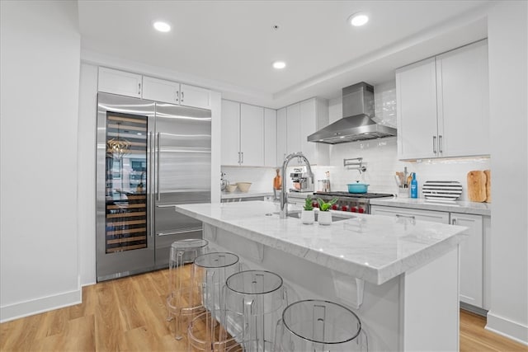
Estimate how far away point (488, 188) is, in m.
2.635
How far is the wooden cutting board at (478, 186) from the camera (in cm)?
268.8
